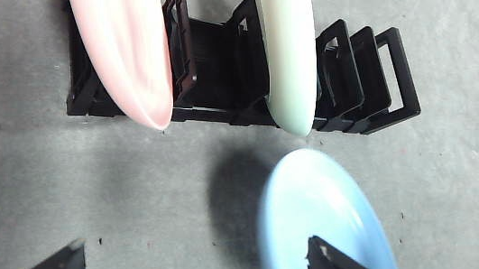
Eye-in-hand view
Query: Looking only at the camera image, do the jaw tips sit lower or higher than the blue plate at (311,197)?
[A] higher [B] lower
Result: [B] lower
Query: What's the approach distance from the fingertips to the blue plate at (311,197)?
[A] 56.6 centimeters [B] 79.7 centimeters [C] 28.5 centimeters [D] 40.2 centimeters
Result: [C] 28.5 centimeters
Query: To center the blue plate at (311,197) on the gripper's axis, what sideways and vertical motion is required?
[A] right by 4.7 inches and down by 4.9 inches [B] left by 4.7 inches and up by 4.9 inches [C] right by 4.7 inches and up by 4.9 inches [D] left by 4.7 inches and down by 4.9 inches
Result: [A] right by 4.7 inches and down by 4.9 inches
